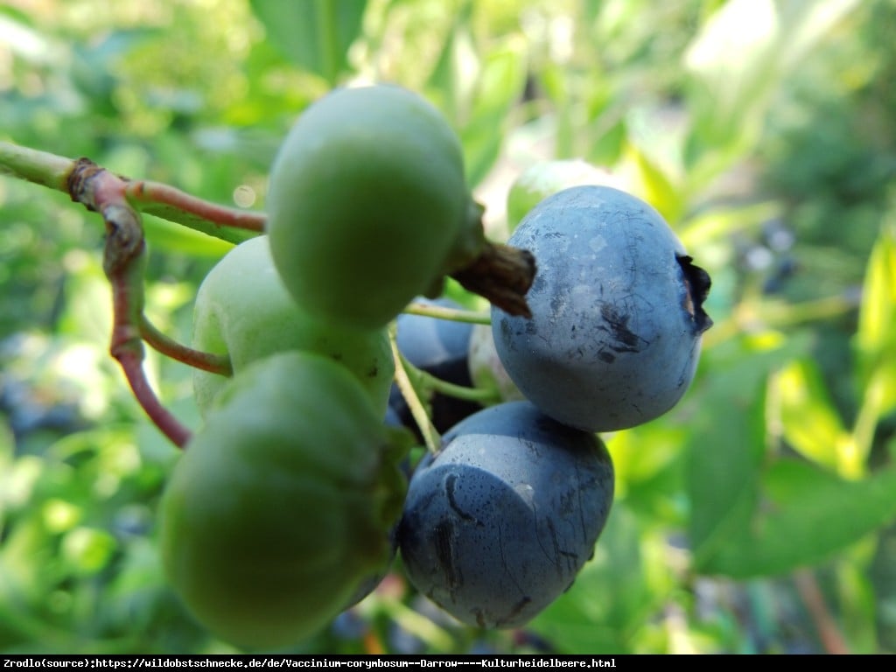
- more distant of the blueberry at (x=603, y=311) / the green leaf at (x=731, y=442): The green leaf.
- the green plant stalk at (x=413, y=397) observed depth: 6.6 centimetres.
- the blueberry at (x=603, y=311) physical width: 1.5 centimetres.
- the sunlit leaf at (x=812, y=417) camera depth: 14.2 centimetres.
- the reddish brown stem at (x=123, y=283) camera depth: 4.9 centimetres.
